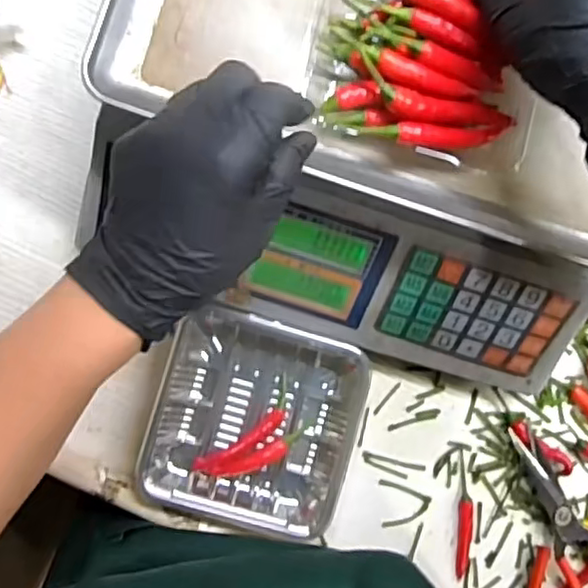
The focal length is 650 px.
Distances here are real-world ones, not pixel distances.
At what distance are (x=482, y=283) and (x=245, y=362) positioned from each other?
0.549 ft

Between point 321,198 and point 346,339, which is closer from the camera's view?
point 321,198

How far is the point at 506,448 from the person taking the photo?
481 mm

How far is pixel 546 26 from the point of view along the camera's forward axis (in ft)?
0.925

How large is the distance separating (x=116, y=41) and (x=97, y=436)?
266 mm

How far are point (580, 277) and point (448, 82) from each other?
5.95 inches

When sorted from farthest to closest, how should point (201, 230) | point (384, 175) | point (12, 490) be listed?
point (384, 175) → point (12, 490) → point (201, 230)

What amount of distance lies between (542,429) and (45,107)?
43.5 cm

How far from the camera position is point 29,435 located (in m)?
0.287

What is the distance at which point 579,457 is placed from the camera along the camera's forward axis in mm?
490

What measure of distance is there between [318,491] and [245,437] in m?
0.062

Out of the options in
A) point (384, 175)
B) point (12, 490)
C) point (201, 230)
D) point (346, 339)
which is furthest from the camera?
point (346, 339)

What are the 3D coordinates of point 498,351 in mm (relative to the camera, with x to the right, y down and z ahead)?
(139, 39, 438)

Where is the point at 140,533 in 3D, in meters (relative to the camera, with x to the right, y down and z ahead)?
(-0.103, 0.162, 0.438)

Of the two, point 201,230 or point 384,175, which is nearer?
point 201,230

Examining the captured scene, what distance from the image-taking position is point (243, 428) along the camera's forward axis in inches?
17.55

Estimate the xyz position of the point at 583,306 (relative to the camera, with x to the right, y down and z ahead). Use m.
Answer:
(0.184, 0.008, 0.409)

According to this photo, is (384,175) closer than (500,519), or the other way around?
(384,175)

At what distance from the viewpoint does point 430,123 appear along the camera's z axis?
1.127ft

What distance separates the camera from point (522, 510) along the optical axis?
1.575ft

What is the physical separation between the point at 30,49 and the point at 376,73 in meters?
0.278

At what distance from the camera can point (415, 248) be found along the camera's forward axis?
40.2 cm

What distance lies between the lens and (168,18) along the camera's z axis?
0.357m
